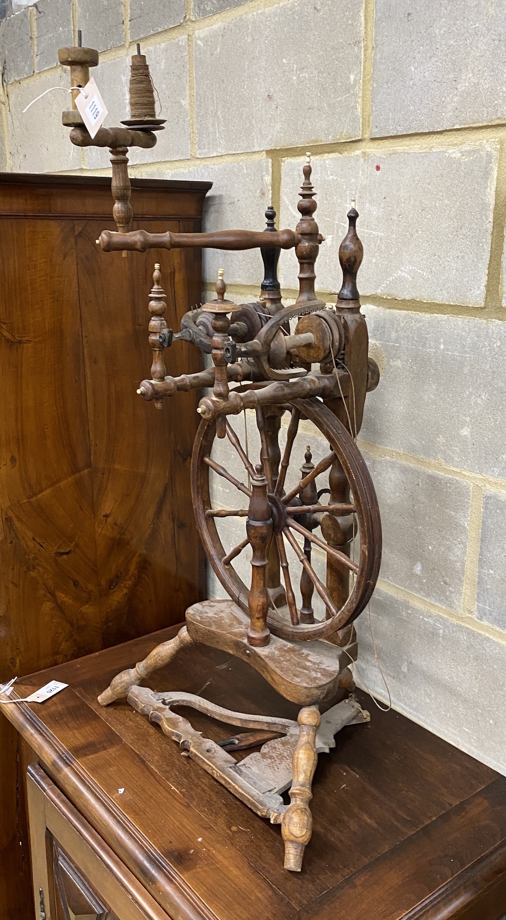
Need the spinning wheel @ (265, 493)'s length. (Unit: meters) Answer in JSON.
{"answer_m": 1.03}

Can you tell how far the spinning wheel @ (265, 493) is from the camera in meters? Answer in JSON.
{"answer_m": 1.37}

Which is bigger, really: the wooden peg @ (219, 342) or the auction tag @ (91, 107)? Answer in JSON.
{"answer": "wooden peg"}

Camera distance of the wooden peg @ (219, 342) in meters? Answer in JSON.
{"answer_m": 1.21}

